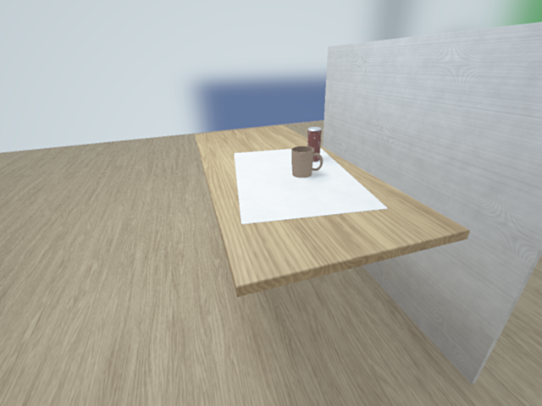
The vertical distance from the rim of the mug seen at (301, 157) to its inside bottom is 8.7 centimetres.
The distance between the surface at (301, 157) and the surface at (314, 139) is 17.9 centimetres.
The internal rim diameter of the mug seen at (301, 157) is 7.5 centimetres.
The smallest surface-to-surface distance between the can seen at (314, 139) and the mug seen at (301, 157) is 9.9 centimetres.
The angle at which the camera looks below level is 27°.
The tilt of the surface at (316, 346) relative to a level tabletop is 0°.
